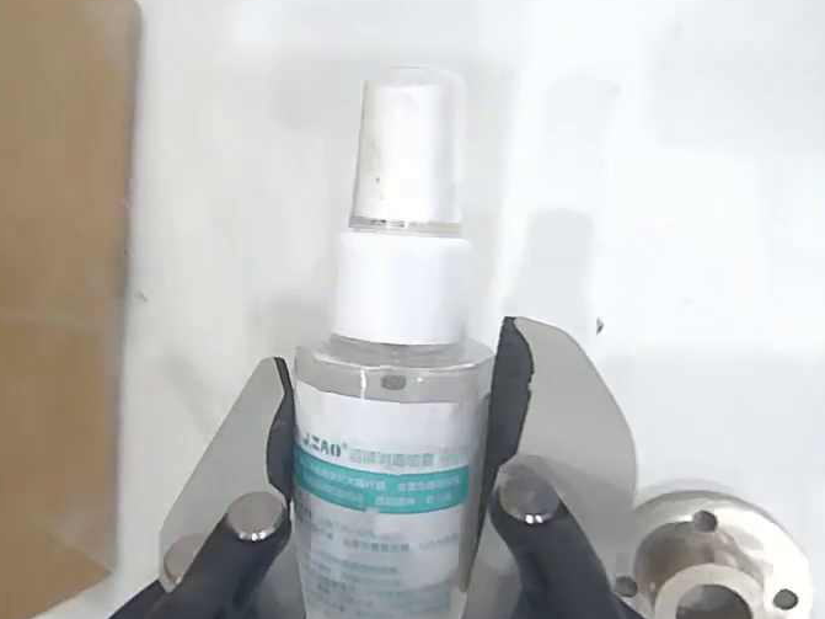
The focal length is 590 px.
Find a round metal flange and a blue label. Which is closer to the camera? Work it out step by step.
Round metal flange: pixel (722, 577), depth ≈ 15.6 cm
Blue label: pixel (367, 491), depth ≈ 10.0 cm
Comparison: 10.0 < 15.6
Closer: blue label
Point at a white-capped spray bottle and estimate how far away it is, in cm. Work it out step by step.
Position in the image: (389, 401)
Edges: (295, 406), (484, 420)
Apparent size = √((484 − 295)² + (420 − 406)²) = 190 px
True size ≈ 3.3 cm
Distance from the camera = focal length × true size ÷ apparent size = 590 × 3.3 ÷ 190 = 10.2 cm
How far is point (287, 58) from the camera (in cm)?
20.3
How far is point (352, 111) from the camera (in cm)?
19.7
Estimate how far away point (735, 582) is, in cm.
15.5
